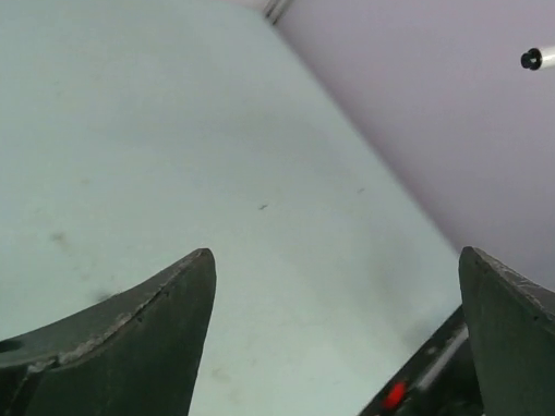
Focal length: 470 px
Which is further into the scene, point (478, 351) or point (533, 170)? point (533, 170)
Checking: how far is point (364, 127) from my camera right now? 0.931 m
If you measured from the camera, would point (311, 182) or point (52, 277) be closer? point (52, 277)
Could you figure out which of point (119, 216) and point (406, 151) is farther away? point (406, 151)
How far is point (311, 182) away from point (406, 151)? 0.292 m
